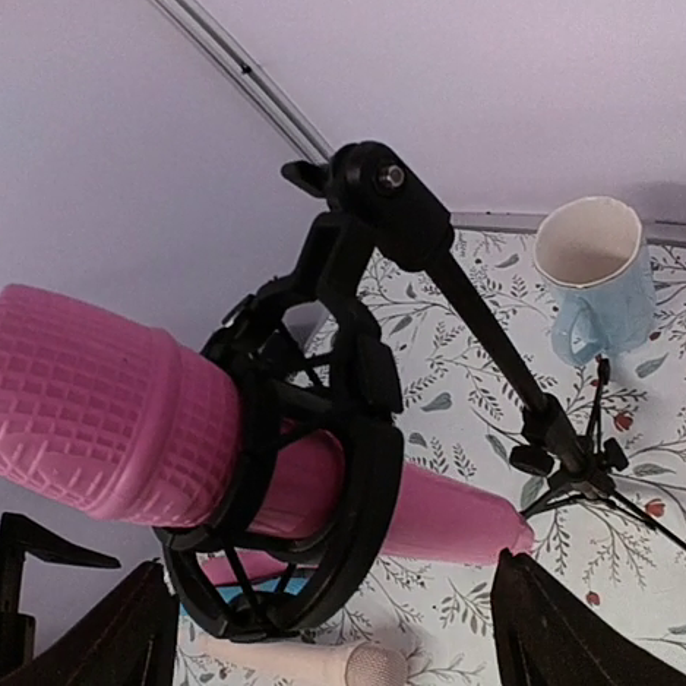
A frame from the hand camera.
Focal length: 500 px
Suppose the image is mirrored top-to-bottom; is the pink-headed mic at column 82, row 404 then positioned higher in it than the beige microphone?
no
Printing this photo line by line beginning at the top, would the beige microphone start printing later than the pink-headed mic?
yes
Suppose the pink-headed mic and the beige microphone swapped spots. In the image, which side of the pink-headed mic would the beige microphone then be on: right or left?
left
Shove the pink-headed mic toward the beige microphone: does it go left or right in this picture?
right
